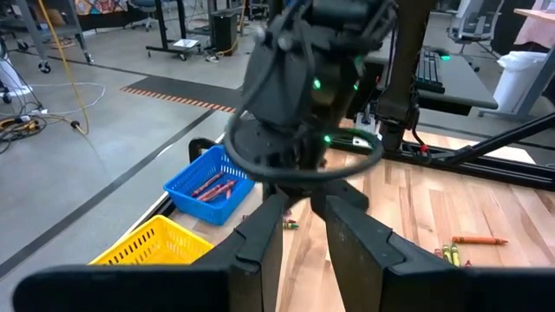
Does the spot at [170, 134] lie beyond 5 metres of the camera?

no

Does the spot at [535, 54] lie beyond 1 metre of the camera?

yes

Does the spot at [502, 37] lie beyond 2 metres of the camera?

yes

